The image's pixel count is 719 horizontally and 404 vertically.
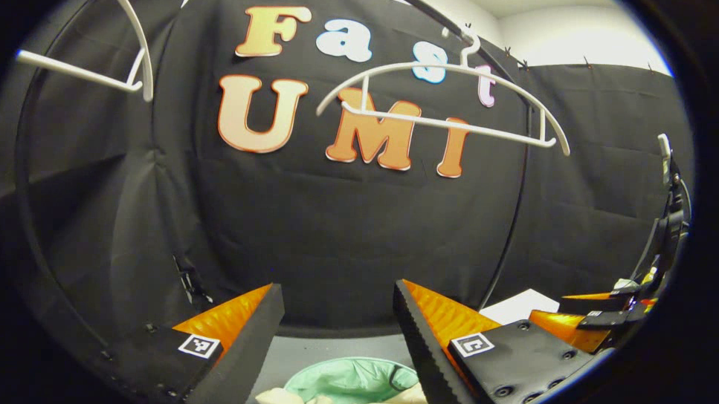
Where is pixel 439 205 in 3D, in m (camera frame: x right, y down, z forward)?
(0.336, 0.021, 0.956)

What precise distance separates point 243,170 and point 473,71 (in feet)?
2.512

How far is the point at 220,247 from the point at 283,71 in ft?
2.692

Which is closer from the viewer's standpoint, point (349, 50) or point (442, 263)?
point (349, 50)

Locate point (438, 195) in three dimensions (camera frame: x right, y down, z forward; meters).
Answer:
(0.325, -0.024, 0.941)

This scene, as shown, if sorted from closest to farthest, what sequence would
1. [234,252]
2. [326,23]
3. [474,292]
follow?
[326,23]
[234,252]
[474,292]

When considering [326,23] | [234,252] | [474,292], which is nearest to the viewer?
[326,23]

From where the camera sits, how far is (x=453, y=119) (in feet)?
2.853

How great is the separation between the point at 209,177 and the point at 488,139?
1.171 metres

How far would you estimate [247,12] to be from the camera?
565 millimetres

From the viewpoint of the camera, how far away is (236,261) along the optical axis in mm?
869

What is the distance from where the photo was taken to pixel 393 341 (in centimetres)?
108.4

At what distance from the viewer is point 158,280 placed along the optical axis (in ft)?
1.970

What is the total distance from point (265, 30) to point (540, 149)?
1.431 metres

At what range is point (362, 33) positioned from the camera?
69.4 centimetres

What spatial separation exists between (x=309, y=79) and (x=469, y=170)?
30.27 inches

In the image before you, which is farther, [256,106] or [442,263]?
[442,263]

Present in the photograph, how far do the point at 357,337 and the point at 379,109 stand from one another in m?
1.280

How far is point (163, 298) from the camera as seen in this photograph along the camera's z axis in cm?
60.5

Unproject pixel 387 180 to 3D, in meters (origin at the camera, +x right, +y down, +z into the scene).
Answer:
(0.106, -0.091, 0.878)

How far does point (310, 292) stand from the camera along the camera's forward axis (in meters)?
0.967

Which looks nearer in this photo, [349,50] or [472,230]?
[349,50]

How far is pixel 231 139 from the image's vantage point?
71.8 cm
